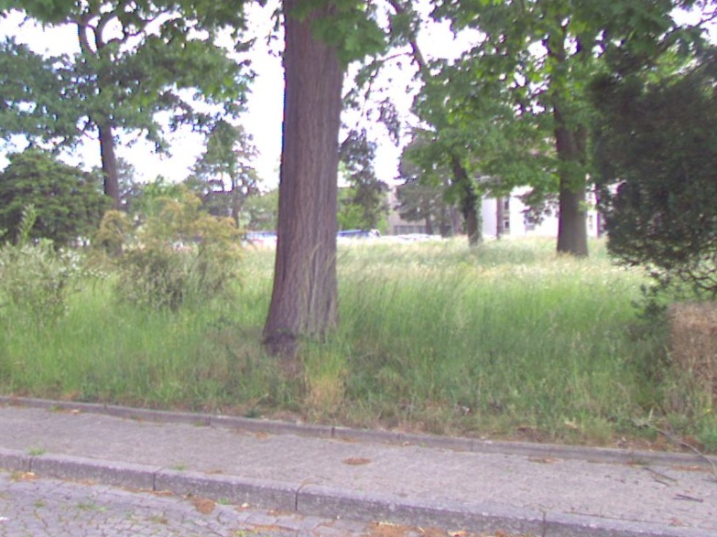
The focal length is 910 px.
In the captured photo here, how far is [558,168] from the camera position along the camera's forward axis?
3747 cm

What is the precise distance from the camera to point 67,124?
23.2 meters

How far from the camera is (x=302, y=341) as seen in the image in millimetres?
8615

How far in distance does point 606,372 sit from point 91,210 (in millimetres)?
14629

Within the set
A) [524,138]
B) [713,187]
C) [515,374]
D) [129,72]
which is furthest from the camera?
[524,138]

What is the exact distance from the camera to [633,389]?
7729 mm

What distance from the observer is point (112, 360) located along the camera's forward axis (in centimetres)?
836

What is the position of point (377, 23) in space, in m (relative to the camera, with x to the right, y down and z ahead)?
(0.11, -1.59, 6.15)

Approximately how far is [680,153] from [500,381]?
600cm

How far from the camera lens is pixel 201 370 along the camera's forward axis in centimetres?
828

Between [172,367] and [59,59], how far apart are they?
2307cm

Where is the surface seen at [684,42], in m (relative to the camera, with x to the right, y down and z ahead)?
(3.21, -2.23, 9.92)

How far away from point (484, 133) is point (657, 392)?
2658cm

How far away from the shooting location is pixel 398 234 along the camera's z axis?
9359 mm

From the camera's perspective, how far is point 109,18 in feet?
22.2

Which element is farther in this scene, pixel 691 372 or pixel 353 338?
pixel 353 338

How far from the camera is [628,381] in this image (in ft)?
24.6

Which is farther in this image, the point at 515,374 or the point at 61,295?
the point at 61,295

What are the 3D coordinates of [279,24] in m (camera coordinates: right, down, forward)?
(-0.90, -2.68, 10.22)

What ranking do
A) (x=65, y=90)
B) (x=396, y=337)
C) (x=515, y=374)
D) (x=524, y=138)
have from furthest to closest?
(x=524, y=138) > (x=65, y=90) > (x=396, y=337) > (x=515, y=374)

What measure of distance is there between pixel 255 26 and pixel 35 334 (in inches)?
162

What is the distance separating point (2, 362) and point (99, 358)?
3.26ft
